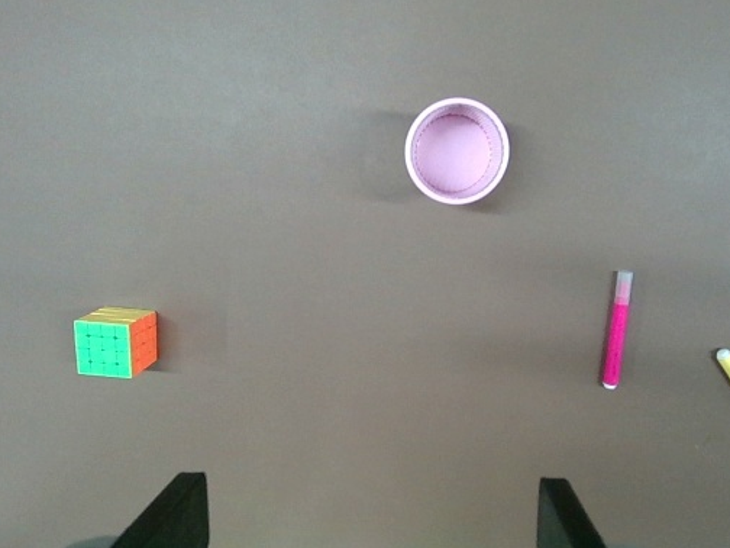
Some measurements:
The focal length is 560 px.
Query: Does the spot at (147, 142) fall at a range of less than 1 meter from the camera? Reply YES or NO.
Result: YES
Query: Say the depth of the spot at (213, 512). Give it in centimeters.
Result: It's 69.6 centimeters away.
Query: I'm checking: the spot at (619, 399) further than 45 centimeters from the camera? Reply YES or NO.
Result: YES
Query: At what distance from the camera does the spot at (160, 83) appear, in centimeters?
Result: Approximately 60.1 centimeters.
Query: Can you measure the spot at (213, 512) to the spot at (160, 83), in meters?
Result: ~0.500 meters
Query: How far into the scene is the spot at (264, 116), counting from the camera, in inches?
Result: Close to 23.4 inches.
